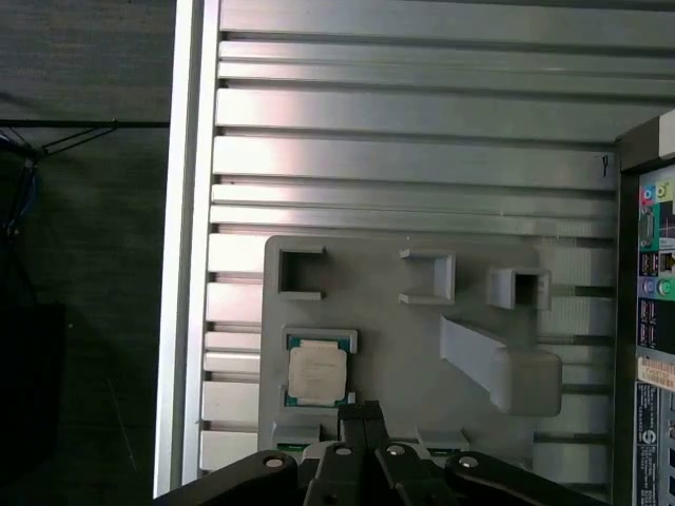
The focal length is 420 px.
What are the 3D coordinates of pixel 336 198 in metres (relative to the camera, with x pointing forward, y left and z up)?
(0.341, -0.001, 0.048)

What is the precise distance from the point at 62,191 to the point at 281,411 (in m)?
1.184

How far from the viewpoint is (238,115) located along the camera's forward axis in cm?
34.3

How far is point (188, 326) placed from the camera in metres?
0.342

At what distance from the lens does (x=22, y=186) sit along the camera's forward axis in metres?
1.124

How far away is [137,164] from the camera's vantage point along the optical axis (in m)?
1.195

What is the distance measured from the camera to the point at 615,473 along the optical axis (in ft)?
1.048

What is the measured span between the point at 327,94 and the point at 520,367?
0.839 ft

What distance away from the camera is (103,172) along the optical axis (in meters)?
1.196

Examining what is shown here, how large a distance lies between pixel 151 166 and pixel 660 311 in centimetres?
121.5

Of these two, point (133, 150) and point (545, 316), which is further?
point (133, 150)

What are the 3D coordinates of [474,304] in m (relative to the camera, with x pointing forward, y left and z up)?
(0.331, -0.110, -0.037)

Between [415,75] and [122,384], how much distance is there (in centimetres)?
117.0

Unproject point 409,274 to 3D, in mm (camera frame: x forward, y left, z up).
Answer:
(332, -59, -14)

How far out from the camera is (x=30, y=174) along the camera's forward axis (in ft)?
3.662

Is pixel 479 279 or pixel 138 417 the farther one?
pixel 138 417

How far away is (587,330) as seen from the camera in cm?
33.7

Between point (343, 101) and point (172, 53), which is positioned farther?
point (172, 53)

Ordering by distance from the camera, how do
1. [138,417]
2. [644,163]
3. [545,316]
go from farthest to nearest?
[138,417] > [545,316] > [644,163]

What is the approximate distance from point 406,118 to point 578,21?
16.5 cm

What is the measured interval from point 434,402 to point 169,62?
1.244m

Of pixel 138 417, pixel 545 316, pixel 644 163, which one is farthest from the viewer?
pixel 138 417

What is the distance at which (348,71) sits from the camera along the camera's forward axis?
1.127ft
